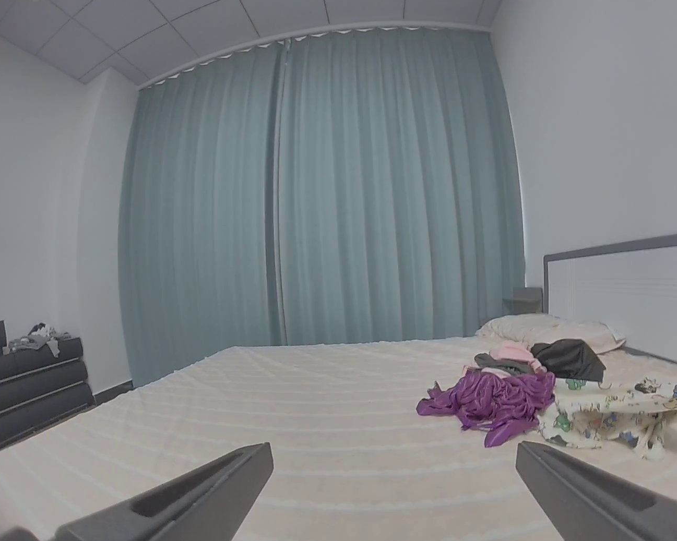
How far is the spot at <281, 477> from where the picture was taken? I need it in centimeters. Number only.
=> 37.8
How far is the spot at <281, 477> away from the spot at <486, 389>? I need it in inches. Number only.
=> 17.5
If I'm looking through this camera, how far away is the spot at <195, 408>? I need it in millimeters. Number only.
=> 703
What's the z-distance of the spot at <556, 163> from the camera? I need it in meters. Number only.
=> 1.192
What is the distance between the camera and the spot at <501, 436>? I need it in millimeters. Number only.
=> 383
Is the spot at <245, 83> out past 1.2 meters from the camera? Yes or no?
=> yes
